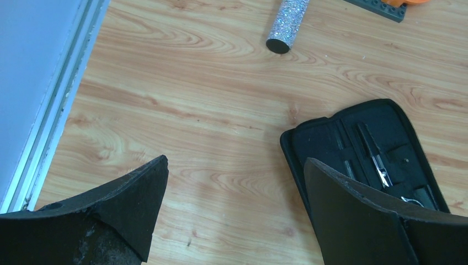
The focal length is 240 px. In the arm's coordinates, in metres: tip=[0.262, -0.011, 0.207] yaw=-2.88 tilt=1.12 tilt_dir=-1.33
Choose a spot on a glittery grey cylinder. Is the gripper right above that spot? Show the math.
Glittery grey cylinder: pixel (285, 28)
Where the gripper would land: (228, 178)
Error right in the picture ≈ 0.076 m
Error up in the picture ≈ 0.216 m
Picture right, in the arm's axes = (cos(yaw), sin(yaw)) = (cos(-2.88), sin(-2.88)) = (-0.966, -0.259)
Picture up, in the arm's axes = (-sin(yaw), cos(yaw)) = (0.259, -0.966)
Move = error right × picture right + error up × picture up = 0.076 × (-0.966, -0.259) + 0.216 × (0.259, -0.966) = (-0.017, -0.228) m
New position = tip + move = (0.262, -0.011) + (-0.017, -0.228) = (0.245, -0.239) m
Distance to move = √((-0.017)² + (-0.228)²) = 0.229 m
Lined up (within 0.02 m)? 0.229 ≥ 0.02, so no
